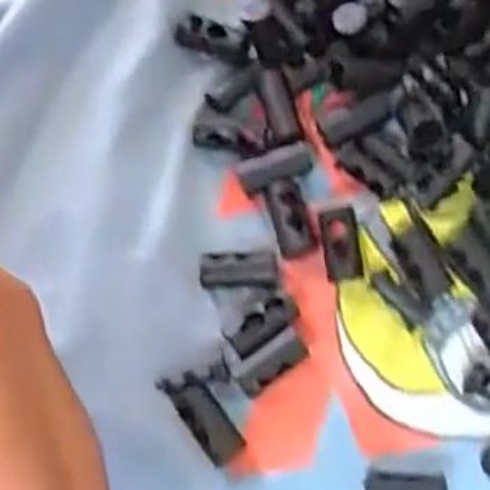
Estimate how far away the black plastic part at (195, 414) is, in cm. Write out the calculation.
Endpoints: (165, 378), (227, 465)
Actual span: about 2.5 cm
Span in pixels = sqrt((227 - 165)^2 + (465 - 378)^2) = 107 px
Focal length: about 840 px
Distance = focal length * actual span / span in pixels = 840 * 2.5 / 107 = 19.6 cm
